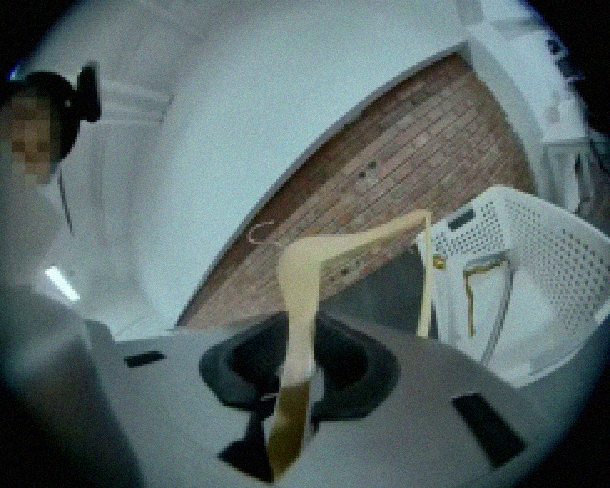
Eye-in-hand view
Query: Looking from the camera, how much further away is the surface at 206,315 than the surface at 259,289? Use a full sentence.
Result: Subtracting the depth of the surface at 259,289 from that of the surface at 206,315 gives 18.0 inches.
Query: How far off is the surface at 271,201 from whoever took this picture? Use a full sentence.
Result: Relative to the camera, the surface at 271,201 sits at a depth of 31.8 inches.
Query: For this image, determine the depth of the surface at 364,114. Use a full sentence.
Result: The depth of the surface at 364,114 is 20.9 inches.
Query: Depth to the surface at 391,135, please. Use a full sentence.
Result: The image puts the surface at 391,135 at a depth of 20.8 inches.
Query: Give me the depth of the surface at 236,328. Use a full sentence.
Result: The camera depth at the surface at 236,328 is 2.9 inches.
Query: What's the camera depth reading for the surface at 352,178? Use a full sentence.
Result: The distance between the lens and the surface at 352,178 is 25.6 inches.
